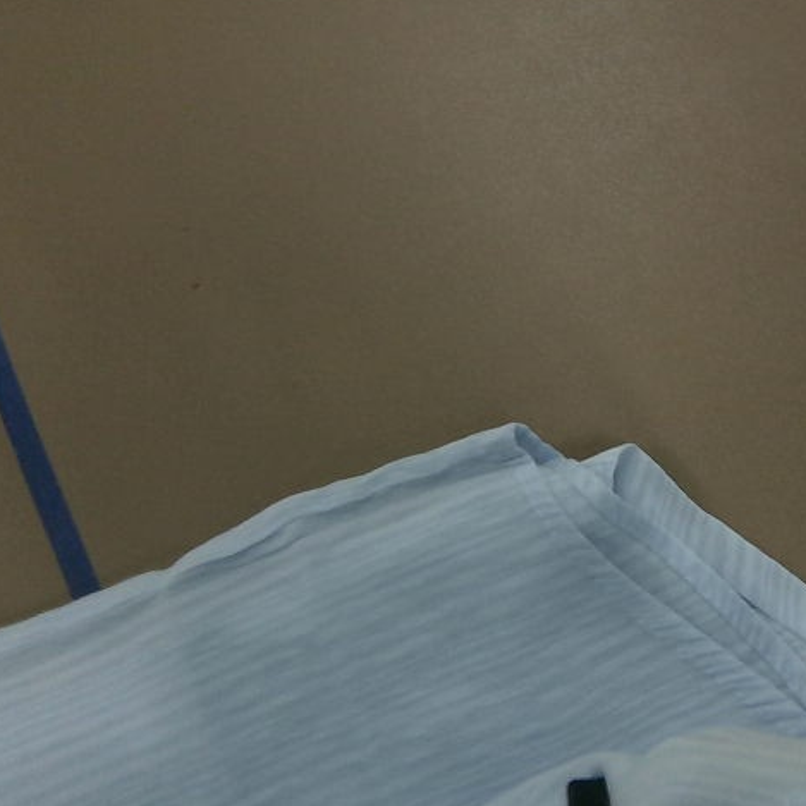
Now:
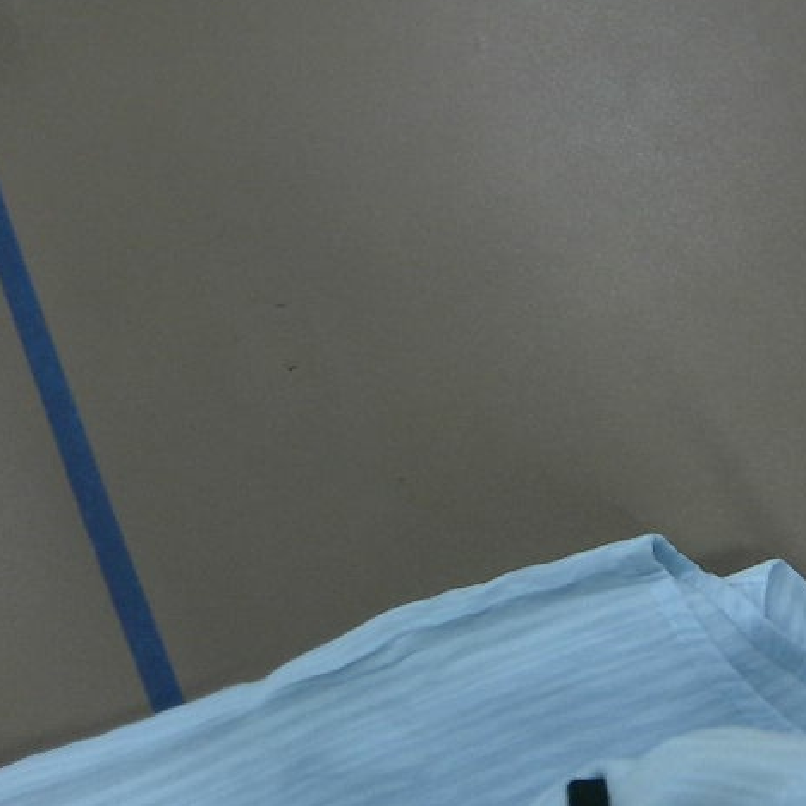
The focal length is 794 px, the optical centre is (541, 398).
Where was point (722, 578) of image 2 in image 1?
[579, 461]
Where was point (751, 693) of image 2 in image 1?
[602, 560]
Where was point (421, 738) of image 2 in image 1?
[312, 611]
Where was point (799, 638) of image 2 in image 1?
[648, 511]
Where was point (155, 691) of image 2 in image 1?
[74, 581]
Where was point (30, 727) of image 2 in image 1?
out of view
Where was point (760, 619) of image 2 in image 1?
[608, 493]
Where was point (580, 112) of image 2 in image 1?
[457, 44]
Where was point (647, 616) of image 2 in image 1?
[513, 496]
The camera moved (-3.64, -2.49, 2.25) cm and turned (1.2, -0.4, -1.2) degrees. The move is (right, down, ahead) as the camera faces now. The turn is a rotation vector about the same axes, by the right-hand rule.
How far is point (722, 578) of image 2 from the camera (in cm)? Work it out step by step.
In image 1: (579, 461)
Lens distortion: small
Without the rotation = (579, 461) rotated by (-1.2, 0.4, 1.2) degrees = (583, 479)
Disparity in x = 583 − 722 = -139 px
Pixels from centre = 583 − 541 = 42 px
Depth = (focal length × move right − pixels from centre × move ahead) / disparity = (794 × (-3.64) − 42 × 2.25) / (-139) = (-2890.16 − 94.5) / (-139) = -2984.66 / (-139) = 21.5 cm
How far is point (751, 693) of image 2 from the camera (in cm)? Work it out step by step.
In image 1: (602, 560)
Lens distortion: small
Without the rotation = (602, 560) rotated by (-1.2, 0.4, 1.2) degrees = (604, 579)
Disparity in x = 604 − 751 = -147 px
Pixels from centre = 604 − 541 = 63 px
Depth = (focal length × move right − pixels from centre × move ahead) / disparity = (794 × (-3.64) − 63 × 2.25) / (-147) = (-2890.16 − 141.75) / (-147) = -3031.91 / (-147) = 20.6 cm
